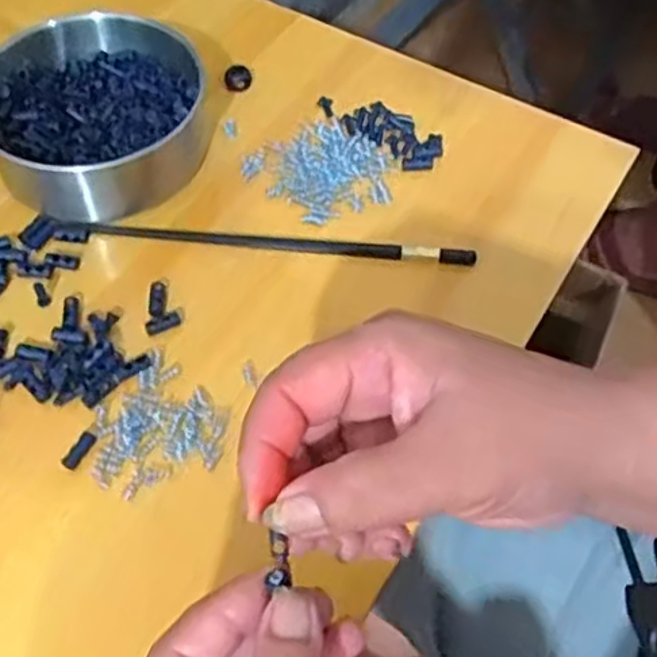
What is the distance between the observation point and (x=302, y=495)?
24.0 centimetres

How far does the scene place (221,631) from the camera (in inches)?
9.60

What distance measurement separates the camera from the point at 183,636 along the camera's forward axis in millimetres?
243

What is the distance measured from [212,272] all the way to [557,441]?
23.6cm

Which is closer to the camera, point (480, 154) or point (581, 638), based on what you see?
point (581, 638)

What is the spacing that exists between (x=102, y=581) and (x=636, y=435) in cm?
22.8

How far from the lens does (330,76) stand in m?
0.522

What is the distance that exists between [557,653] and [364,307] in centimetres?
19.1

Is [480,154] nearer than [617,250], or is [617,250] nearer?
[480,154]

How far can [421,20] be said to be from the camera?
1.081 meters

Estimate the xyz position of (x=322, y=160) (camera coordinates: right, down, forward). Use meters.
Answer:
(-0.004, -0.101, 0.475)

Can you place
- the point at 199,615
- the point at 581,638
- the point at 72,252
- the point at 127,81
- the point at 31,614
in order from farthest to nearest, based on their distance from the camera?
the point at 127,81, the point at 72,252, the point at 581,638, the point at 31,614, the point at 199,615

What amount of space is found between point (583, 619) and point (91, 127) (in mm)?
372

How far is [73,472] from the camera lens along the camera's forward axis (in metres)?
0.369

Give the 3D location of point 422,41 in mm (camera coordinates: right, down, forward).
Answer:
(131, -401, 1108)

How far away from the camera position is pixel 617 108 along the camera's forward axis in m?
1.128

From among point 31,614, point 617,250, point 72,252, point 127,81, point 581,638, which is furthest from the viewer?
point 617,250

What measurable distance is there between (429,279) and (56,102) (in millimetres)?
248

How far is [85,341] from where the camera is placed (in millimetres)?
400

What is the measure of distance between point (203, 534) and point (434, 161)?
255 mm

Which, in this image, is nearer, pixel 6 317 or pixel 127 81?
pixel 6 317

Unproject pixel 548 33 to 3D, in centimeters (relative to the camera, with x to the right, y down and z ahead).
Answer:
(29.4, -39.6, 107.2)

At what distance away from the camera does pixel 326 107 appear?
0.504 metres
